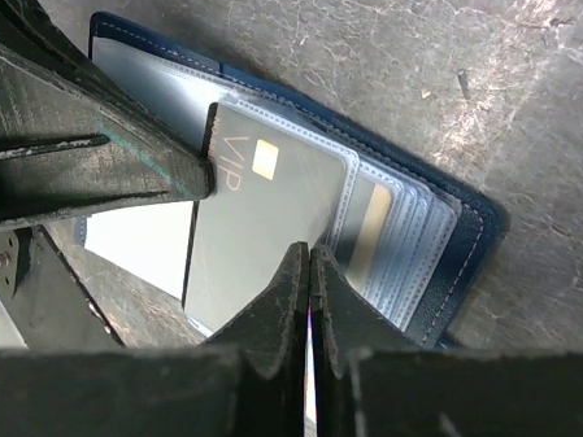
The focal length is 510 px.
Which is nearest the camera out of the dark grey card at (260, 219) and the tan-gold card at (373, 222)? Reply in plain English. The tan-gold card is nearer.
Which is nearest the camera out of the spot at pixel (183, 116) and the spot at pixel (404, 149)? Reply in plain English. The spot at pixel (404, 149) is nearer.
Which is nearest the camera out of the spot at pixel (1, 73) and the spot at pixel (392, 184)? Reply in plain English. The spot at pixel (392, 184) is nearer.
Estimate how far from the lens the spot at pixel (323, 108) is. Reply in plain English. Depth: 15.3 centimeters.
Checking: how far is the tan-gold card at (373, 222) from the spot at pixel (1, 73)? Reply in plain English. roughly 12.4 centimeters
